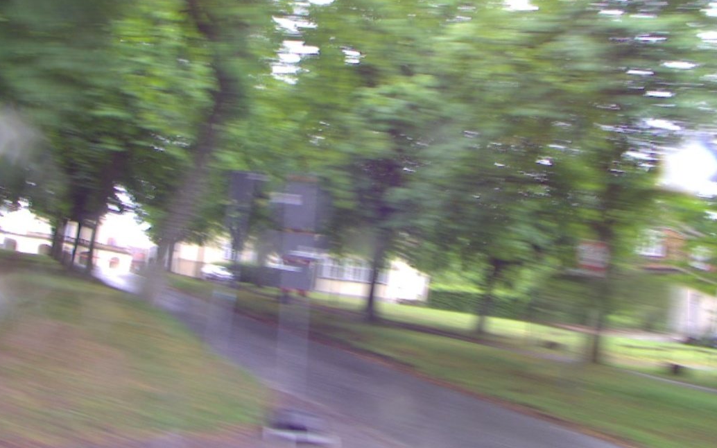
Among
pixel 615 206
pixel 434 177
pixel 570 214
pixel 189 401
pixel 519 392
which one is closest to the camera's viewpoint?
pixel 189 401

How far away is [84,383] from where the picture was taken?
722 centimetres

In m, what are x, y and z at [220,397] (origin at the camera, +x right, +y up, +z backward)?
(-1.75, -2.11, -8.39)

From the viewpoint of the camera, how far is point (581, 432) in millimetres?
11543

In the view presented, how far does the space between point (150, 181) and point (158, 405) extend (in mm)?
22113

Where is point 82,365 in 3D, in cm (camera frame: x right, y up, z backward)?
(-317, -155, -751)

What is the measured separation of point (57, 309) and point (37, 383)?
6.72 feet

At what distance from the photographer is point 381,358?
63.5 ft

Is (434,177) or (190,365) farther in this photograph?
(434,177)

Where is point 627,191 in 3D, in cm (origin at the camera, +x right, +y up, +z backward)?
(624, 69, -1680)

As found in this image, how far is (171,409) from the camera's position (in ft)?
24.3

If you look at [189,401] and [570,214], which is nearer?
[189,401]

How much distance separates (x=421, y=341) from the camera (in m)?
19.5

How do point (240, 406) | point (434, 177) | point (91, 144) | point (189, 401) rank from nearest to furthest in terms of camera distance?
point (189, 401), point (240, 406), point (434, 177), point (91, 144)

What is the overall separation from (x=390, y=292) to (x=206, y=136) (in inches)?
1845

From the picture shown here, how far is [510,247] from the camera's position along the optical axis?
73.7 feet

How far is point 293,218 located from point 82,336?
299 cm

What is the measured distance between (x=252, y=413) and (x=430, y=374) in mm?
9312

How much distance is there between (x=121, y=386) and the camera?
744cm

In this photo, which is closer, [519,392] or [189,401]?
[189,401]

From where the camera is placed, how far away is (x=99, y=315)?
9190mm

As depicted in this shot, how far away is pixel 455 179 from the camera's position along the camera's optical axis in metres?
18.7

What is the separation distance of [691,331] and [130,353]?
45376 millimetres
